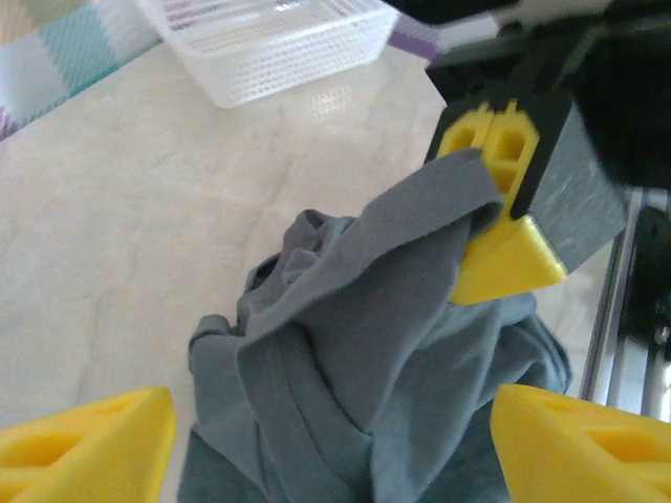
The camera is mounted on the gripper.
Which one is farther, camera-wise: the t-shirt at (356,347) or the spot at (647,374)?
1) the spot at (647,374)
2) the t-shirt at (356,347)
1
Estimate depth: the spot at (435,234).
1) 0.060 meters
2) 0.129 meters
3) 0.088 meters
2
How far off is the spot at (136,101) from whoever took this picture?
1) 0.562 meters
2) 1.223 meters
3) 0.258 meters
1
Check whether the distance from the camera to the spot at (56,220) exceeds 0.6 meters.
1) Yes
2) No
2
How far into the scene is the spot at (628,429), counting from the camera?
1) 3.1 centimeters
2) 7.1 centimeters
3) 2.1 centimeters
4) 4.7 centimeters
2
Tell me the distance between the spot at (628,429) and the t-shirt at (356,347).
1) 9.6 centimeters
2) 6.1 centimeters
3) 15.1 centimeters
1
